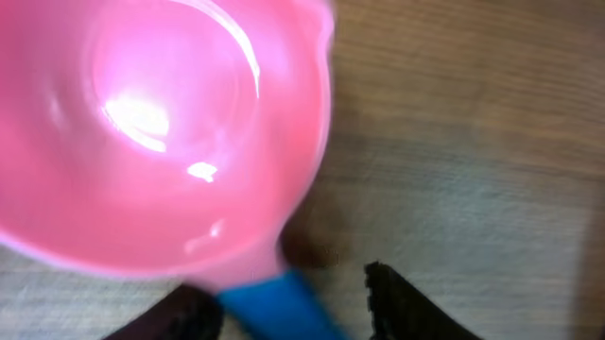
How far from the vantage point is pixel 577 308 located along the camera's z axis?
0.429 ft

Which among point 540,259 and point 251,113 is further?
point 540,259

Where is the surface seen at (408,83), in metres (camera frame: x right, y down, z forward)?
(0.036, -0.030, 0.104)

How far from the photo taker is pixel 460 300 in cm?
12.0

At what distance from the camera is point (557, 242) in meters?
0.12

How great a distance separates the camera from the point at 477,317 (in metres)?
0.12

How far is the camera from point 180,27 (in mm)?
81

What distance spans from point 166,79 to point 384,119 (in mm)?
68

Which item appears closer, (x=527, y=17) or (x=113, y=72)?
(x=113, y=72)

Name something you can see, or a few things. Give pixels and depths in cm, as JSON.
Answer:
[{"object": "scoop", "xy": [162, 132], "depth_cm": 8.5}]

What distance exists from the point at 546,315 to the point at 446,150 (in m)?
0.09

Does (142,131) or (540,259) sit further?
(540,259)

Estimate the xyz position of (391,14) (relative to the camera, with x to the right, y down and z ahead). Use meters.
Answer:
(0.029, -0.051, 0.100)

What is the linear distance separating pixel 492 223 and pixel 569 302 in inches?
2.18

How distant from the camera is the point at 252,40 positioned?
8.3 cm

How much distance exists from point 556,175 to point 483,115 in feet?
0.14

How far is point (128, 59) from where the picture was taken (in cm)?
8.1

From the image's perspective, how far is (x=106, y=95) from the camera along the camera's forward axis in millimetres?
81
